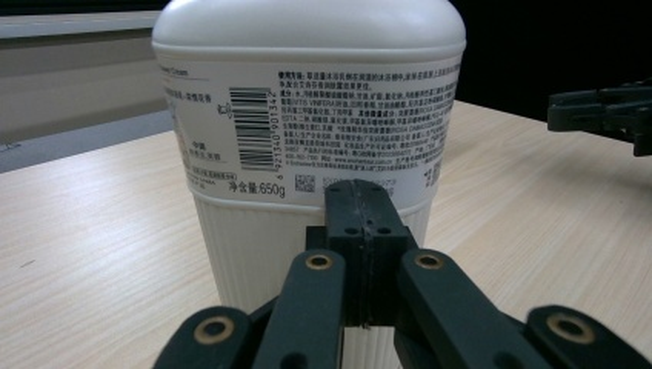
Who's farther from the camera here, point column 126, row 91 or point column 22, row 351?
Point column 126, row 91.
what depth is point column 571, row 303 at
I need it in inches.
8.7 in.
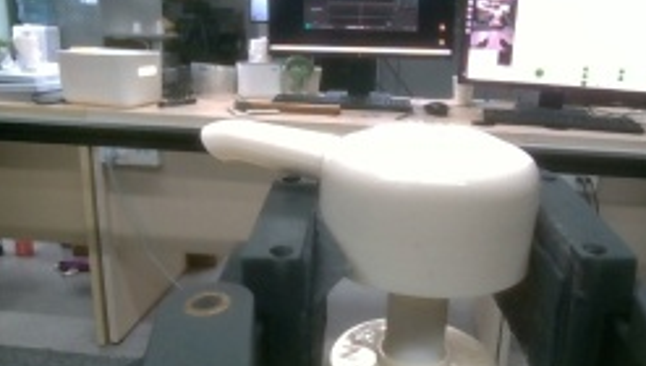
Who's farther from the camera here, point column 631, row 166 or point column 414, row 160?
Point column 631, row 166.
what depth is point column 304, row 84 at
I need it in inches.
74.5 in.
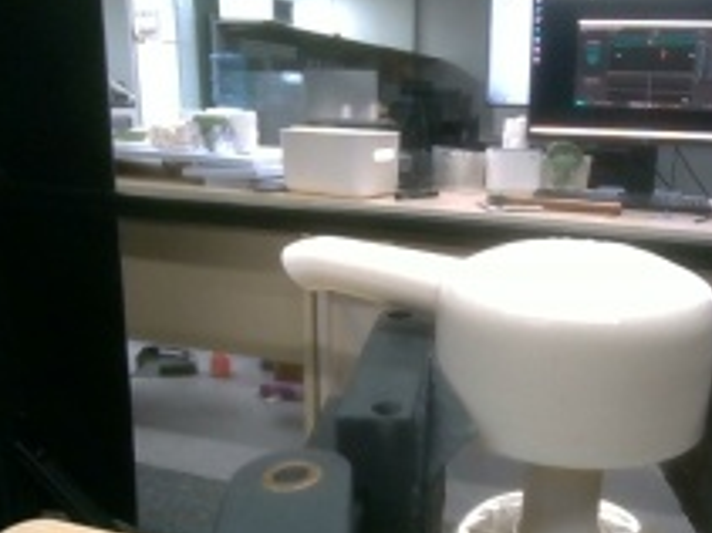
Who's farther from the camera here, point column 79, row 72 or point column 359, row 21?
Point column 359, row 21.
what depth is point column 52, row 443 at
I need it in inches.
59.1 in.
